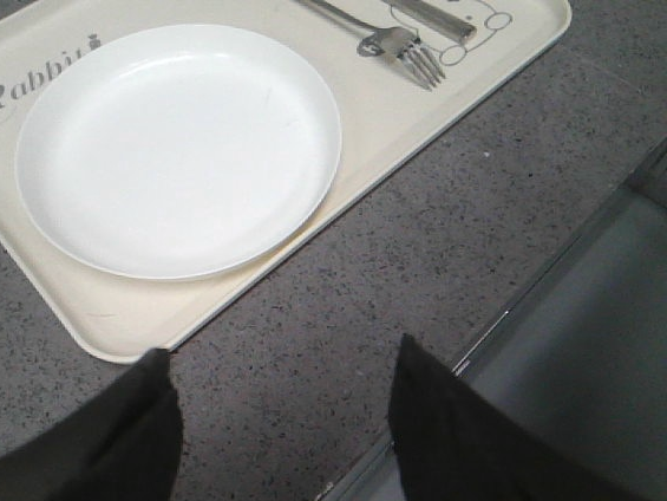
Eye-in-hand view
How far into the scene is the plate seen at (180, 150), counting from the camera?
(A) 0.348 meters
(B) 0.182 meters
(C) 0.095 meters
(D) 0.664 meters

A

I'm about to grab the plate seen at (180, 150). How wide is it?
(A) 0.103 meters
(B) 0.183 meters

B

